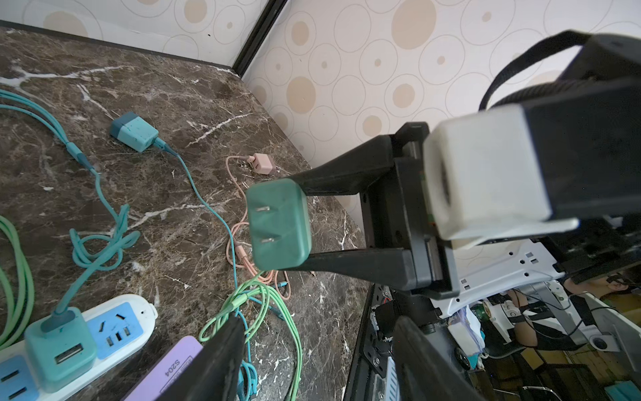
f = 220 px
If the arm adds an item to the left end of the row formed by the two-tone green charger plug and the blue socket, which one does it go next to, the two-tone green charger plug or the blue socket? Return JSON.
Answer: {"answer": "the blue socket"}
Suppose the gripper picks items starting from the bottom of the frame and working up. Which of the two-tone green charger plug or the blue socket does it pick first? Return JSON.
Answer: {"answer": "the blue socket"}
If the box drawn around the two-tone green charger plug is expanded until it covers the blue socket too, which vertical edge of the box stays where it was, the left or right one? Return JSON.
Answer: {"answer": "right"}
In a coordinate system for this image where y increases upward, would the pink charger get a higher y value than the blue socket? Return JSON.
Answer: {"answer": "yes"}
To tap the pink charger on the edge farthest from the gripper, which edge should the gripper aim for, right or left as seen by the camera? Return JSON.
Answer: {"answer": "left"}
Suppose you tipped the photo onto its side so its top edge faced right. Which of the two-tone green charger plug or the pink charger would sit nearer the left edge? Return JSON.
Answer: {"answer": "the two-tone green charger plug"}
